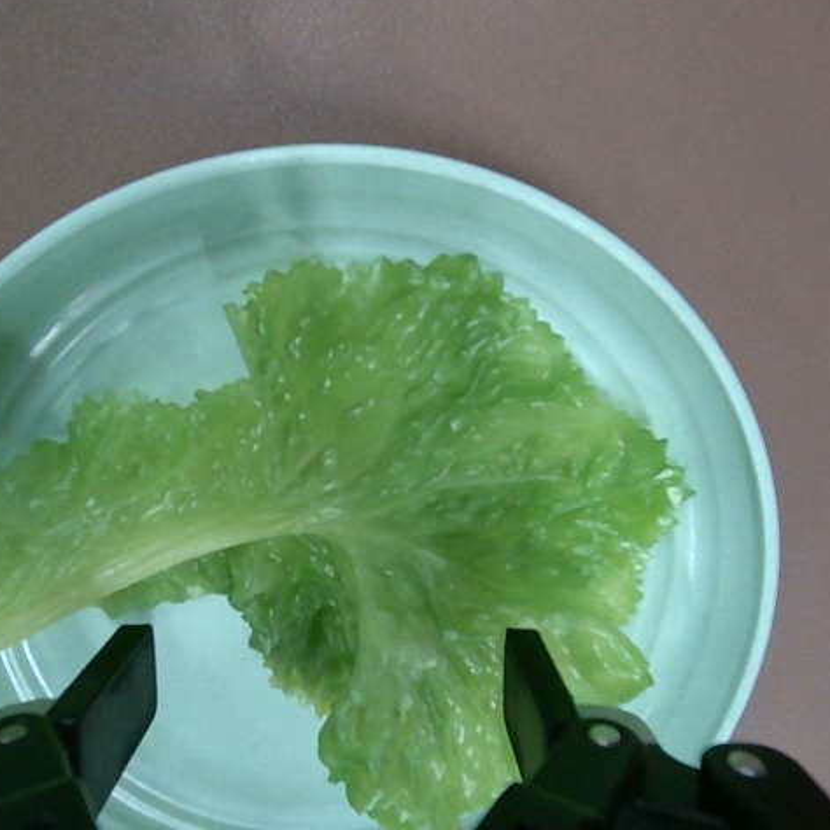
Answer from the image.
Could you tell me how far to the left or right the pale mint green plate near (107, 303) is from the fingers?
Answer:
left by 43mm
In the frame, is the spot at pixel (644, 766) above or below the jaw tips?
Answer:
below
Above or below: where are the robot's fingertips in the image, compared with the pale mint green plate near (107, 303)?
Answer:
below
